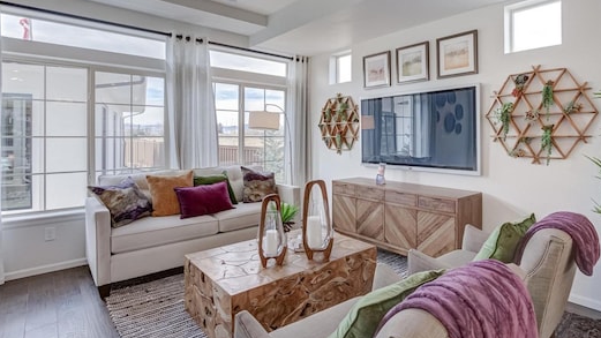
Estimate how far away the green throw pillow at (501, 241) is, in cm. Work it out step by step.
Edges: (474, 259), (534, 214)
Physical size ≈ 36.4 cm
Apparent size = √((534 − 474)² + (259 − 214)²) = 75 px
Focal length ≈ 340 px
Depth = focal length × physical size / apparent size = 340 × 36.4 / 75 = 165.0 cm
